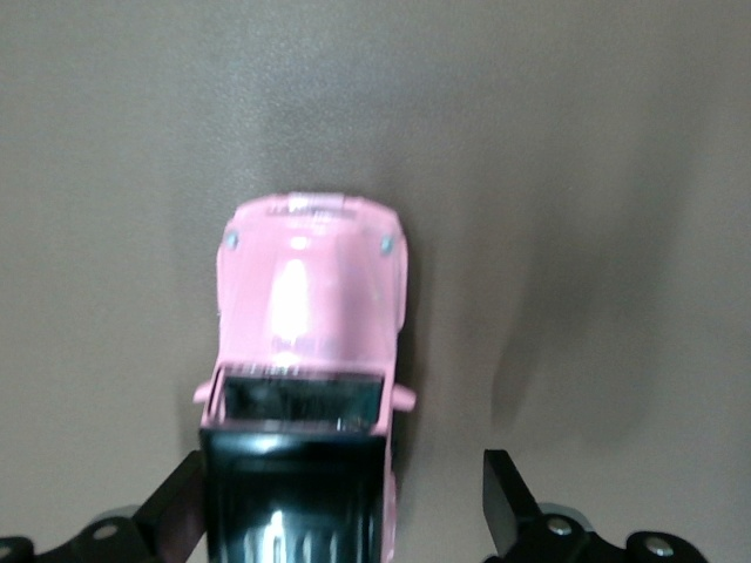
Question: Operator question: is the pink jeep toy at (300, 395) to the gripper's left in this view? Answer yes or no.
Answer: yes

